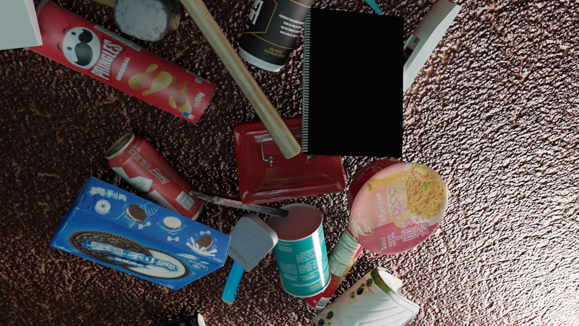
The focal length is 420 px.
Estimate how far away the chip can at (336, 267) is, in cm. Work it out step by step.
Edges: (353, 236), (310, 306)
True size across the line of sight ~ 16.6 cm
Size in pixels = sqrt((353 - 310)**2 + (306 - 236)**2) = 82 px
Depth = focal length * true size / size in pixels = 420 * 16.6 / 82 = 85.0 cm
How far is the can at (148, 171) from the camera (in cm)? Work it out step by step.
Edges: (116, 140), (195, 219)
True size across the line of sight ~ 18.0 cm
Size in pixels = sqrt((195 - 116)**2 + (219 - 140)**2) = 112 px
Depth = focal length * true size / size in pixels = 420 * 18.0 / 112 = 67.5 cm
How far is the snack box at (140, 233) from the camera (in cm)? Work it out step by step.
Edges: (71, 203), (220, 267)
True size across the line of sight ~ 26.6 cm
Size in pixels = sqrt((220 - 71)**2 + (267 - 203)**2) = 162 px
Depth = focal length * true size / size in pixels = 420 * 26.6 / 162 = 69.0 cm
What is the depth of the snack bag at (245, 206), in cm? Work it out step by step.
Edges: (189, 194), (288, 214)
True size across the line of sight ~ 16.7 cm
Size in pixels = sqrt((288 - 189)**2 + (214 - 194)**2) = 101 px
Depth = focal length * true size / size in pixels = 420 * 16.7 / 101 = 69.4 cm
